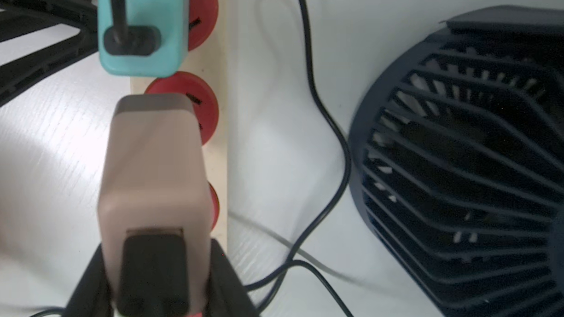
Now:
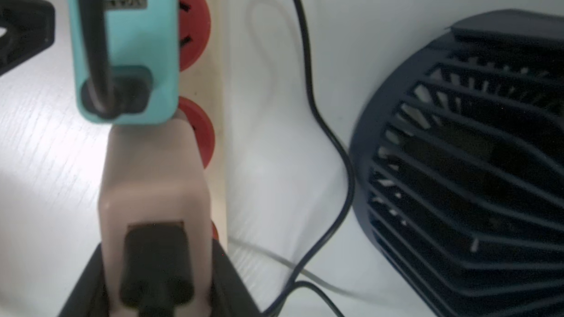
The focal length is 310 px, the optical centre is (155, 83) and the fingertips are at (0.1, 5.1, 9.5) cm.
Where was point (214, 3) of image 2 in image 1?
out of view
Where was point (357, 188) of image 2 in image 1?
[354, 171]
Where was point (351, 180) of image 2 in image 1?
[347, 163]
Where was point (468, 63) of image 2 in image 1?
[461, 53]
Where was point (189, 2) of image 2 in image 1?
out of view
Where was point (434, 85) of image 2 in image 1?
[429, 73]
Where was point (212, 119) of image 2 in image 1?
[217, 95]
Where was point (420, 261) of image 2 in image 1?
[413, 240]
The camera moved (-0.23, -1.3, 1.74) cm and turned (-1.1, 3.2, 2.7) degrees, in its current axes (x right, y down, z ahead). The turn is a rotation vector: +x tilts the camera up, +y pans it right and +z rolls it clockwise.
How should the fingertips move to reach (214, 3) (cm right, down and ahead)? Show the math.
In image 1: out of view, so can't triangulate
Depth ≈ 11.8 cm
Right of the camera ≈ 2.3 cm
Down from the camera ≈ -2.8 cm
From the fingertips = (right, down, depth) - fingertips = (2.3, -2.8, 11.8) - (0.1, 5.1, 9.5) = (2.2, -7.9, 2.3) cm
If I closed now, would that point be between the fingertips? no
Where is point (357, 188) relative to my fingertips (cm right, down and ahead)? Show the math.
In image 1: (354, 171)
Lens distortion: small
Without the rotation = (354, 171) rotated by (1.1, -3.2, -2.7) degrees = (333, 153)
Parallax in y = 153 - 188 = -35 px
Pixels from centre = 153 - 83 = 70 px
Depth = (focal length × move down - pixels from centre × move ahead) / parallax = (310 × (-1.3) - 70 × 1.74) / (-35) = (-403 - 121.8) / (-35) = -524.8 / (-35) = 15.0 cm
Right of the camera ≈ 9.8 cm
Down from the camera ≈ 4.8 cm
From the fingertips = (right, down, depth) - fingertips = (9.8, 4.8, 15.0) - (0.1, 5.1, 9.5) = (9.7, -0.3, 5.5) cm
If I closed now, would that point be between the fingertips? no
